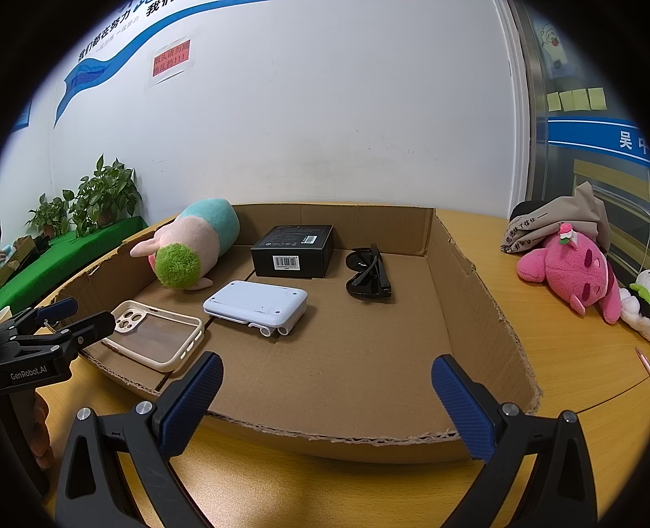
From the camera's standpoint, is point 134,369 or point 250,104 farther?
point 250,104

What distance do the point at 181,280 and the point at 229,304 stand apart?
8.6cm

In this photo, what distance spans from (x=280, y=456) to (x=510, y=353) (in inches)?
6.34

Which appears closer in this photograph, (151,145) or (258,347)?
(258,347)

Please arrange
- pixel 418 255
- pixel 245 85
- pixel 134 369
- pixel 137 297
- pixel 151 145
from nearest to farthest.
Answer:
1. pixel 134 369
2. pixel 137 297
3. pixel 418 255
4. pixel 245 85
5. pixel 151 145

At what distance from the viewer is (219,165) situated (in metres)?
0.850

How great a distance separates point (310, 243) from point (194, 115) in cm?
91.0

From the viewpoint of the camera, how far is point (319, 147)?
77.8cm

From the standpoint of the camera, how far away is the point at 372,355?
214 mm

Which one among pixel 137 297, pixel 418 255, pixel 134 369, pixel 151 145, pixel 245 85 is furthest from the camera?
pixel 151 145

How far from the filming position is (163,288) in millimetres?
319

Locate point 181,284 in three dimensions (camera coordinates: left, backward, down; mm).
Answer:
(183, -278, 4)

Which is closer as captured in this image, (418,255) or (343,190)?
(418,255)

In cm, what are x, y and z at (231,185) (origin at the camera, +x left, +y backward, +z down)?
(37.7, -88.6, -38.0)

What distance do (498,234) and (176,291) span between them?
0.761 meters

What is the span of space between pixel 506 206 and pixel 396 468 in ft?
3.249

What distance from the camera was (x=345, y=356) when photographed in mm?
215

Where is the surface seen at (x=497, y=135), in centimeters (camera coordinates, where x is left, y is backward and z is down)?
(-61.6, -62.7, -52.9)

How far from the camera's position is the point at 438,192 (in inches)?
30.97

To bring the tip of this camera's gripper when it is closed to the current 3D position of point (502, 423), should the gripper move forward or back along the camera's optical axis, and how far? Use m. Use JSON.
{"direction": "back", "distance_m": 0.074}

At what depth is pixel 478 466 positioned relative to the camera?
113 millimetres

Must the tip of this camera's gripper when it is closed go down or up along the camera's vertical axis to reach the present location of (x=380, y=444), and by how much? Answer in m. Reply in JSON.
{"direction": "down", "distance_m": 0.032}

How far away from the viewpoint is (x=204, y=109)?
732 mm

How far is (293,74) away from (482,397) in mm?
972

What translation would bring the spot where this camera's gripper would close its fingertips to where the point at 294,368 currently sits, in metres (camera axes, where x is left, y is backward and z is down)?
(0.029, -0.073, 0.038)

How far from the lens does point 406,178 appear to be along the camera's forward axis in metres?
0.785

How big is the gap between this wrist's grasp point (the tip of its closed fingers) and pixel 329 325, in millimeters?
126
